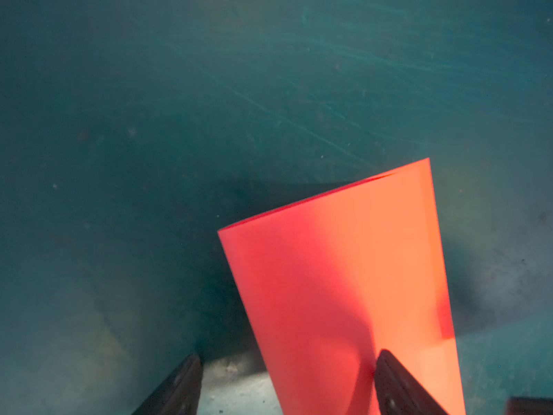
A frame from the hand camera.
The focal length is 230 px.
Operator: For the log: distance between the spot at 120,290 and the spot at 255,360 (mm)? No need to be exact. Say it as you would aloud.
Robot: Sixty-one millimetres.
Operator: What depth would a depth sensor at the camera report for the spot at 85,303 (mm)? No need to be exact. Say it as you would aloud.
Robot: Eighty-nine millimetres.
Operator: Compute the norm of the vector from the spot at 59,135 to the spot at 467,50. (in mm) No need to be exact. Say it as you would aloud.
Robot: One hundred sixty millimetres.
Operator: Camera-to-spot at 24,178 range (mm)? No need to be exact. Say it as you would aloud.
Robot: Eighty-three millimetres.
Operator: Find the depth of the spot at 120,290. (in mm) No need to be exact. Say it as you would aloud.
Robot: Ninety millimetres.
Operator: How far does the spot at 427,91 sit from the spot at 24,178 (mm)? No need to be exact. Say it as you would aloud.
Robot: One hundred fifty-four millimetres.
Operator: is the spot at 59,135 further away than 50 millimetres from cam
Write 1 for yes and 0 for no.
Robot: 1
